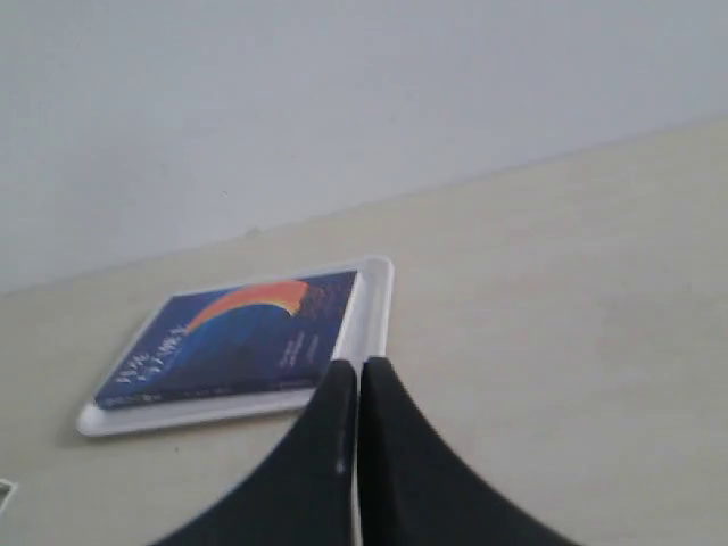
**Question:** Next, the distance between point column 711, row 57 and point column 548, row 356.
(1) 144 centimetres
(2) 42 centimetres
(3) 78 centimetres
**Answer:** (2) 42 centimetres

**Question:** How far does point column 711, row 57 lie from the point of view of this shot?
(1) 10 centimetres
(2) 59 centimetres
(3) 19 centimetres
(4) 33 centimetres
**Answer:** (2) 59 centimetres

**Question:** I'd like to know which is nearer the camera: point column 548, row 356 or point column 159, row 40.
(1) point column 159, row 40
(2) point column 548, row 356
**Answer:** (2) point column 548, row 356

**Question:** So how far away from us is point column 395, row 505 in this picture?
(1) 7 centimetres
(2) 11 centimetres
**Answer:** (1) 7 centimetres

